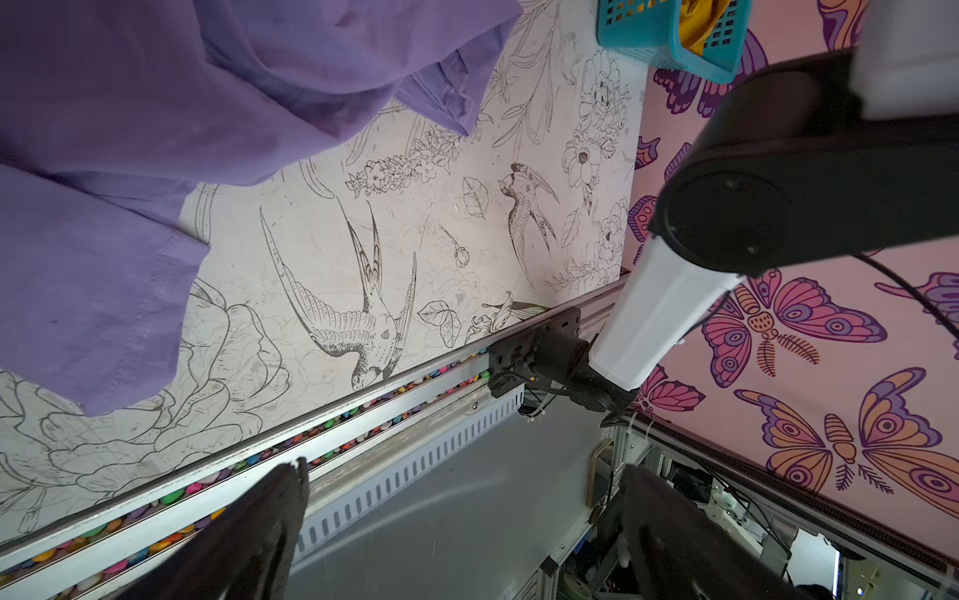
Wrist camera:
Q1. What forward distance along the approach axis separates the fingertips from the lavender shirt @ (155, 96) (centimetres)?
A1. 12.5

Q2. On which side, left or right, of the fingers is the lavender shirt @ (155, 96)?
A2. left

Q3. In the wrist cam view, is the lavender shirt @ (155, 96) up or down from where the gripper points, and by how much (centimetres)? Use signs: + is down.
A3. -9.4

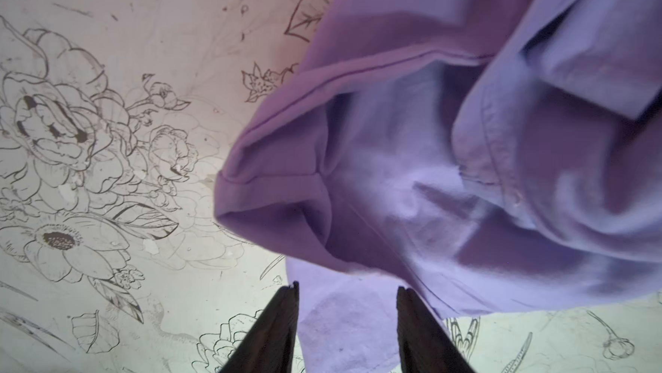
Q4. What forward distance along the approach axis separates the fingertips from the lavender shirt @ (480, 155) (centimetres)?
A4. 3.6

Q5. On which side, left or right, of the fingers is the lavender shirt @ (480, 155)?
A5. right

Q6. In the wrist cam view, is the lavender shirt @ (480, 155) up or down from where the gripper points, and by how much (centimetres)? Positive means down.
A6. -4.0

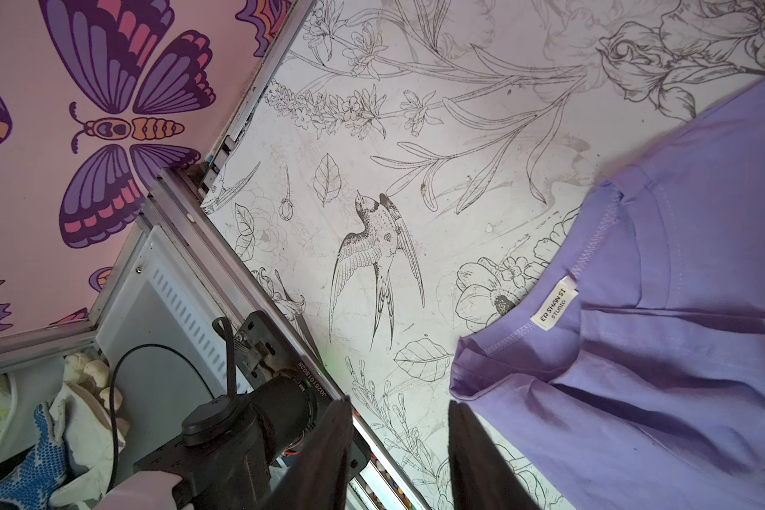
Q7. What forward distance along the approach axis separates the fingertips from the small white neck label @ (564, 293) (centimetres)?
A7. 13.5

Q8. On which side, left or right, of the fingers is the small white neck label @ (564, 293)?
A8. right

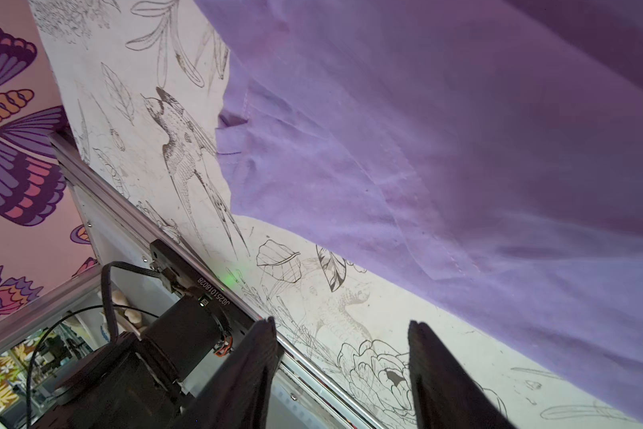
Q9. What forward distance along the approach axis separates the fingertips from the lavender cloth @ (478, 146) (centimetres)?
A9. 4.1

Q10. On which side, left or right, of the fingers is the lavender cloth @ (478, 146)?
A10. right

